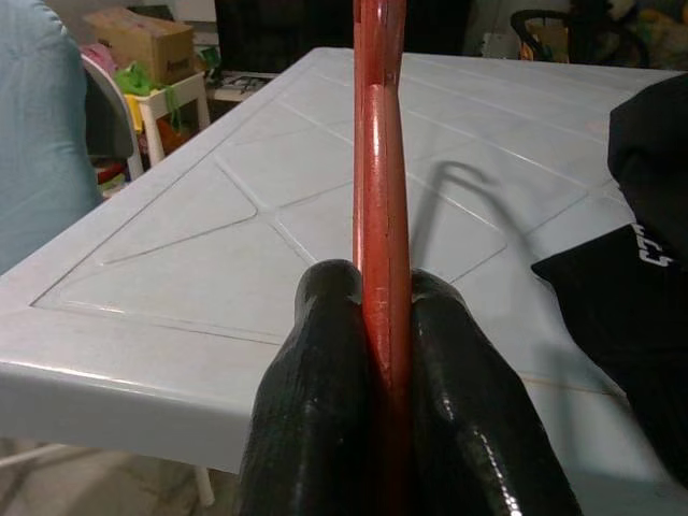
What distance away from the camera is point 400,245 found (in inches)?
3.23

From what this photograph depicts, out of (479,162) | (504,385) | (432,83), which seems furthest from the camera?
(432,83)

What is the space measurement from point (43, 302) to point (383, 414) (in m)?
0.185

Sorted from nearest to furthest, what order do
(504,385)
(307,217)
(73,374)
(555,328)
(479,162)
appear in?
(504,385) < (73,374) < (555,328) < (307,217) < (479,162)

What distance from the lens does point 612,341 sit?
177 mm

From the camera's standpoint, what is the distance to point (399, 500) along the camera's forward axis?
0.063 metres

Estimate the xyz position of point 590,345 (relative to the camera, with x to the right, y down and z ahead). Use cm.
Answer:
(9.9, 3.7, 17.8)

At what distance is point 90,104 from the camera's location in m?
0.709

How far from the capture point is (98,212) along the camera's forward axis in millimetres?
258

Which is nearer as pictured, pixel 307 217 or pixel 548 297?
pixel 548 297

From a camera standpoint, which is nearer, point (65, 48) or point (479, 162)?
point (479, 162)

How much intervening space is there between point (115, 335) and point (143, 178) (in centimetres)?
15.7

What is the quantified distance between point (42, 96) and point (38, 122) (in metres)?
0.037

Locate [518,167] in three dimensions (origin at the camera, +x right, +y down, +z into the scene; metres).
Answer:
(0.136, -0.070, 0.349)

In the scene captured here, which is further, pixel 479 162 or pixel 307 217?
pixel 479 162

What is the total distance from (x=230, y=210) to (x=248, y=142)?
0.123 meters

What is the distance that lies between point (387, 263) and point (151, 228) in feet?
0.668

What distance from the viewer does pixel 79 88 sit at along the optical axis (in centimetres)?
66.7

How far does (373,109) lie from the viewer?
4.09 inches

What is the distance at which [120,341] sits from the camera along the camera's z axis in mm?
173

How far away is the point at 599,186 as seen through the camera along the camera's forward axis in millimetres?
327

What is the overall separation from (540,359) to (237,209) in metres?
0.186

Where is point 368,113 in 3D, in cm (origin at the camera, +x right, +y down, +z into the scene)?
(0.5, -3.4, 10.5)
